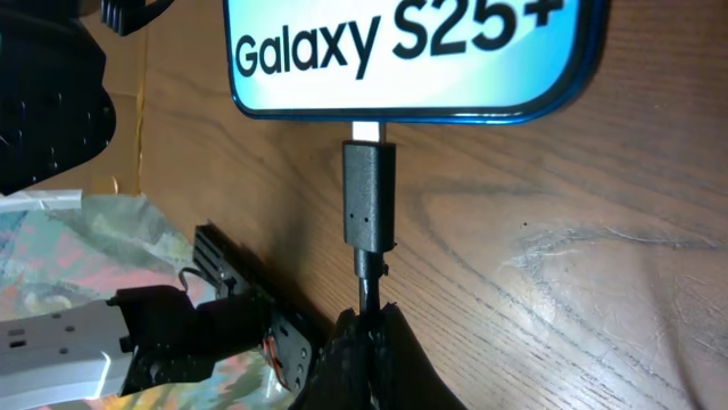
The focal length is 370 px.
What's nearer the camera in this picture, the point at (537, 204) or the point at (720, 231)?
the point at (720, 231)

What's nearer the camera in this picture, the point at (58, 379) or the point at (631, 55)?
the point at (631, 55)

What's nearer the camera in this picture, the point at (440, 335) or the point at (717, 221)?
the point at (717, 221)

Is the separation between the point at (446, 275) and the camera under 140 mm?
no

Tell me how far it is between the point at (440, 335) and the point at (720, 231). (in millimetres)
~174 mm

Judging from the image, how far is the point at (631, 55) from the point at (537, 204) (millimetres)?
~91 mm

